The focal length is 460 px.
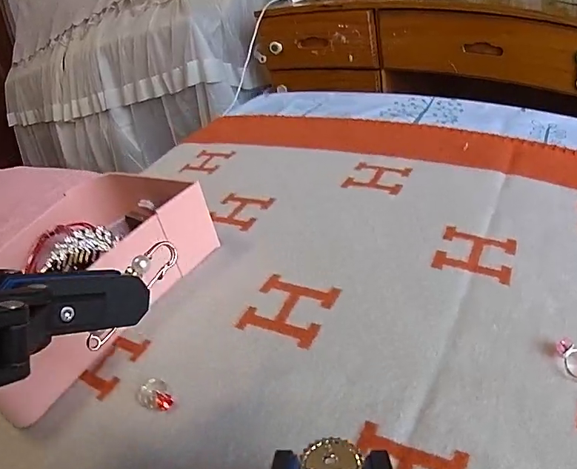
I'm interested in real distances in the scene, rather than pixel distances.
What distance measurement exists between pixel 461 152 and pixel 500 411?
0.822 ft

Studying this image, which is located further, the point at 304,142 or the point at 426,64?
the point at 426,64

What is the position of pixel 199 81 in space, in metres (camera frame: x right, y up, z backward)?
(-0.254, 0.444, -1.233)

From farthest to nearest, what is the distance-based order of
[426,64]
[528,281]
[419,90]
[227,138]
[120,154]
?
1. [120,154]
2. [419,90]
3. [426,64]
4. [227,138]
5. [528,281]

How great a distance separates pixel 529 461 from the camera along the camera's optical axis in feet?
0.454

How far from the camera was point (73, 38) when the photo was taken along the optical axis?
151.5cm

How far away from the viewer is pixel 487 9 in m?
0.814

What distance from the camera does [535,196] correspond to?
288mm

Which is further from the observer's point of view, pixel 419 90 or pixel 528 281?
pixel 419 90

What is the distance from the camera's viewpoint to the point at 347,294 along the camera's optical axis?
9.36 inches

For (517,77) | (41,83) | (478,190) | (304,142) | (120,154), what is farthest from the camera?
(41,83)

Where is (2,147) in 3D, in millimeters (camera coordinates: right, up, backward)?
(-2031, 749, -2766)

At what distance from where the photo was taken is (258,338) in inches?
8.81

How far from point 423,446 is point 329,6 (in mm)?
1073

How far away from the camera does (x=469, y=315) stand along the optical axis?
20.9cm

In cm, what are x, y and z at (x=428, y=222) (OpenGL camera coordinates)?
(8.8, 1.0, -28.0)

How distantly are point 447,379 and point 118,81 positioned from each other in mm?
1518

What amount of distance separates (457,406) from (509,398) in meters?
0.023

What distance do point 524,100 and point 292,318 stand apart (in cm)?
90.8

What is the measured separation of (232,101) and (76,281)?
1.220 m

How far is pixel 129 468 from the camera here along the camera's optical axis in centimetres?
17.3

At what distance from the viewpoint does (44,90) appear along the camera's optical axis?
66.08 inches

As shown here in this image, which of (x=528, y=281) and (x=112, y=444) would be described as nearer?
(x=112, y=444)
